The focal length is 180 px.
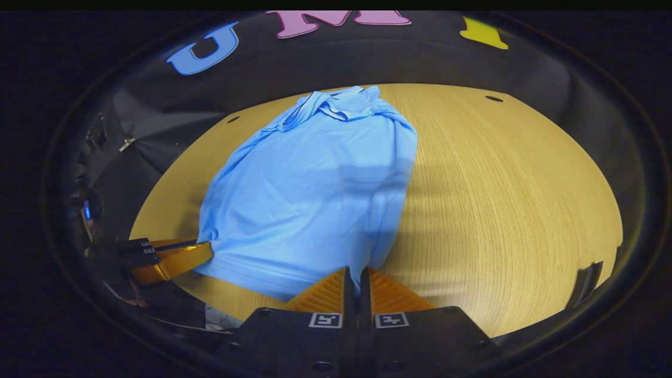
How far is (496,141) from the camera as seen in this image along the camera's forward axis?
0.21m

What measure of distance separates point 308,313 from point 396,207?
0.476 feet

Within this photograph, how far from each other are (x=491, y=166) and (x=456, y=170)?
0.07 m

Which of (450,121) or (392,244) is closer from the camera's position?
(392,244)

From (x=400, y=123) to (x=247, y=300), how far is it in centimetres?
36.9

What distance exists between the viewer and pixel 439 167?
204 mm

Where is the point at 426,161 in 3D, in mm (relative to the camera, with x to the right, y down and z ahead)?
(117, -43, 216)

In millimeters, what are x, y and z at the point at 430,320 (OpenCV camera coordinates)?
(42, 68, 51)

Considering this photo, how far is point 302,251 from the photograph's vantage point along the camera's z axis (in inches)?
6.59

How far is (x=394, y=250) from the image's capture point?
153 millimetres

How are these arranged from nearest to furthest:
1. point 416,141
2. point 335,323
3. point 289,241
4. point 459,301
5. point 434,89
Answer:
point 335,323, point 459,301, point 289,241, point 416,141, point 434,89

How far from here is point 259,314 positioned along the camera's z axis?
0.06 m

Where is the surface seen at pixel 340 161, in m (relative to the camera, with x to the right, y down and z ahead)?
(0.005, -0.043, 0.248)

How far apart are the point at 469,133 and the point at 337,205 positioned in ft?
0.91

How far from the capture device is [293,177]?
24.5cm

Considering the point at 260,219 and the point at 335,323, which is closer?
the point at 335,323

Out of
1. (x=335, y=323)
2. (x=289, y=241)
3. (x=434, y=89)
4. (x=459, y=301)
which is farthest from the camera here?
(x=434, y=89)

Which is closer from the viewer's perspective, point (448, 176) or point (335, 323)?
point (335, 323)

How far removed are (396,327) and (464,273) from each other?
0.366ft

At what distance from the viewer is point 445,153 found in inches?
8.60

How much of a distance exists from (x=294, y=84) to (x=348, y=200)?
626 mm

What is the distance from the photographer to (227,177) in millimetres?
288

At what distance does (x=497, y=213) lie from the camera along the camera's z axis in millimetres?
140
